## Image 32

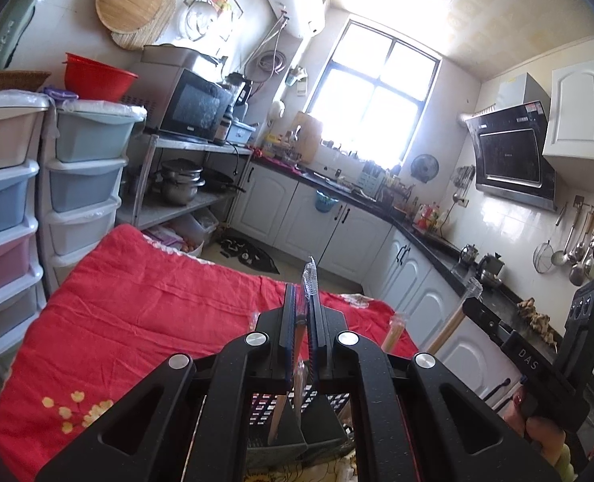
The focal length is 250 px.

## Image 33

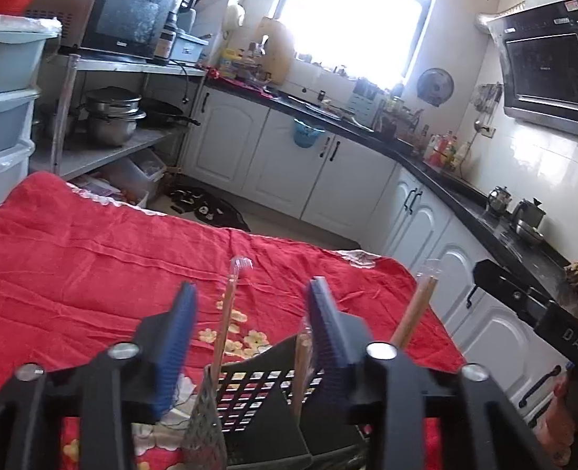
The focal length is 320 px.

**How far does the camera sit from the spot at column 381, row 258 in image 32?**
Looks like 6.1 ft.

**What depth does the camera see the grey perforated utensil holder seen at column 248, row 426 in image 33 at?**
0.8 ft from the camera.

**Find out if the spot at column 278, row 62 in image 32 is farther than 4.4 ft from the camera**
yep

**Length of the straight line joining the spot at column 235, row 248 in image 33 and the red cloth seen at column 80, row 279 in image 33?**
I'd say 0.9 ft.

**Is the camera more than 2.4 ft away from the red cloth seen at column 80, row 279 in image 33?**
nope

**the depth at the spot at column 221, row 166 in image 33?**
Estimated at 6.4 ft.

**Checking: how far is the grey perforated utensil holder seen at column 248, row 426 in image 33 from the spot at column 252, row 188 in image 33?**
Estimated: 6.0 ft.

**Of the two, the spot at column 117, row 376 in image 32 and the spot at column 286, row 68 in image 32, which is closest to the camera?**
It looks like the spot at column 117, row 376 in image 32 is nearer.

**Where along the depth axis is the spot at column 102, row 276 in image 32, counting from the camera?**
1.2 ft or so.

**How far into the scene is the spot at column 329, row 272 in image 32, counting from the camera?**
About 6.9 ft from the camera.

